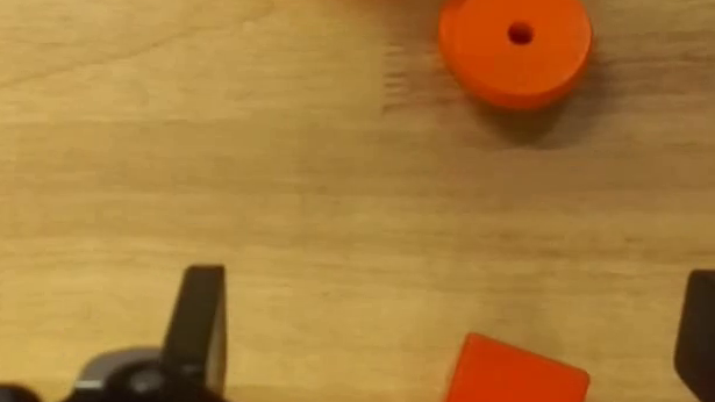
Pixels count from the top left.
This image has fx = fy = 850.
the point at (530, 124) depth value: 241 millimeters
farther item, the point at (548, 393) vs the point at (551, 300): The point at (551, 300)
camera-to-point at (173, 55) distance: 254 millimeters
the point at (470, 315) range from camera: 228 millimeters
